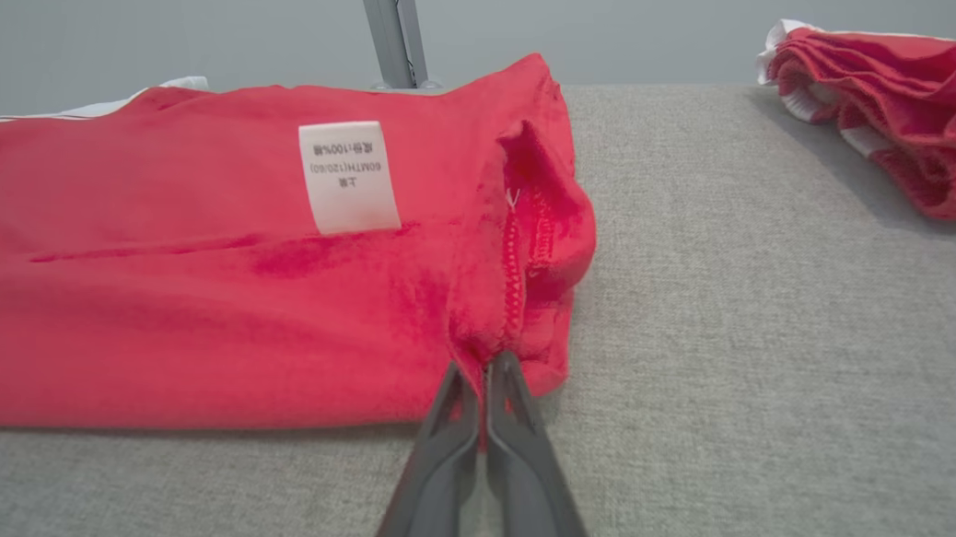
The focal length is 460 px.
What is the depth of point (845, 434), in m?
0.110
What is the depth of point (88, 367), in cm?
13.2
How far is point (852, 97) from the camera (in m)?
0.178
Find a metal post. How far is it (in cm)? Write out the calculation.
Pixel: (388, 17)
Edges: (369, 25), (418, 14)
Span in pixels = sqrt((418 - 369)**2 + (25 - 14)**2) = 50 px
Actual span ~ 6.6 cm
Distance = focal length * actual span / span in pixels = 460 * 6.6 / 50 = 60.7 cm
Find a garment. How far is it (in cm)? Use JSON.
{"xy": [493, 340], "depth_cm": 10.4}
